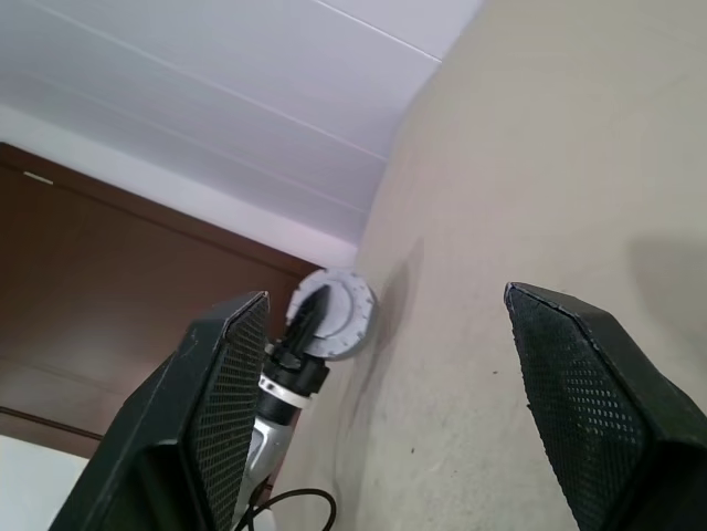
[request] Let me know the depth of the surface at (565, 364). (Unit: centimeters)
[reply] It's 7.7 cm away.
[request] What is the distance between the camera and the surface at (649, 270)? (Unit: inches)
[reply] It's 6.1 in away.
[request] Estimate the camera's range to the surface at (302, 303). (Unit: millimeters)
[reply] 398 mm.
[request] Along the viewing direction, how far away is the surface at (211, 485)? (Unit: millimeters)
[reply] Close to 66 mm.
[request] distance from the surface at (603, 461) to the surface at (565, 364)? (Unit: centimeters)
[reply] Close to 1.7 cm.
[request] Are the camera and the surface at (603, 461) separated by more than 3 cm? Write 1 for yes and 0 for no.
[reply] 1
